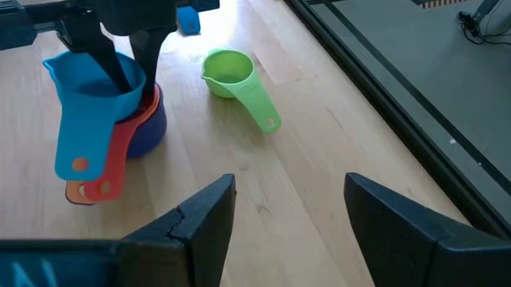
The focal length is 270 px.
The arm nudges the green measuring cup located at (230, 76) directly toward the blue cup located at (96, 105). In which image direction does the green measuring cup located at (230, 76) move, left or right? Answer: left
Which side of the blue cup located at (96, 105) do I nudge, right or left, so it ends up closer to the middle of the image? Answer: left
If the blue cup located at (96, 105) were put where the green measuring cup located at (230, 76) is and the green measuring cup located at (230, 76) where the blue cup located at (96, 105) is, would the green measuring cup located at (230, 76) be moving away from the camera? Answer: no
